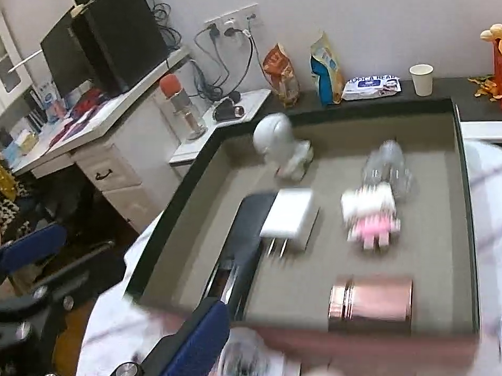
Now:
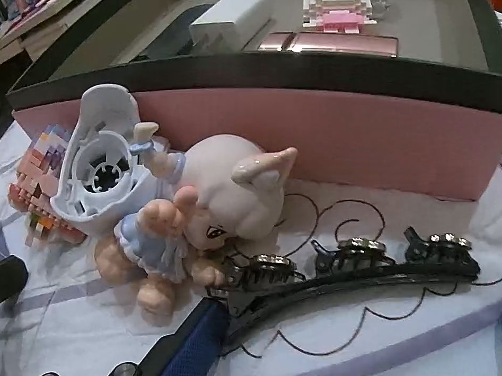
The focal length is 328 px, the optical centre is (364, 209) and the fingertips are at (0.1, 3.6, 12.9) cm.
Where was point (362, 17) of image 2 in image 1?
[389, 221]
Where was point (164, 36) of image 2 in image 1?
[235, 234]
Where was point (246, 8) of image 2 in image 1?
[300, 217]
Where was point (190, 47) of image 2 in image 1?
[262, 248]
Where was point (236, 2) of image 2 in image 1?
[289, 204]
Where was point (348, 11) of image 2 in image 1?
[378, 217]
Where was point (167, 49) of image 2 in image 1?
[244, 253]
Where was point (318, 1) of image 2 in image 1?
[355, 211]
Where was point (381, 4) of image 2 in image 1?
[403, 184]
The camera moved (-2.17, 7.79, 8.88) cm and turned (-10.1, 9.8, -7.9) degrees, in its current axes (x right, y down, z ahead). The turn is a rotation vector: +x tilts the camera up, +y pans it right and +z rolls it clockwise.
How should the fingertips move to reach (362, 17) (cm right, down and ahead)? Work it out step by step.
Same point in image 1: (389, 221)
Lens distortion: too large to triangulate
Estimated depth ≈ 17.0 cm
Right of the camera ≈ -0.1 cm
Down from the camera ≈ -11.4 cm
Offset = (right, down, depth) − fingertips = (-0.1, -11.4, 17.0) − (0.1, 3.6, 12.9) = (-0.2, -15.0, 4.1) cm
Would closing now pinch that exact spot? no
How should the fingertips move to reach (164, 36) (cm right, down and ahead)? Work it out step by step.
Same point in image 1: (235, 234)
Lens distortion: too large to triangulate
Estimated depth ≈ 18.1 cm
Right of the camera ≈ -14.5 cm
Down from the camera ≈ -12.7 cm
Offset = (right, down, depth) − fingertips = (-14.5, -12.7, 18.1) − (0.1, 3.6, 12.9) = (-14.6, -16.3, 5.2) cm
Would closing now pinch that exact spot? no
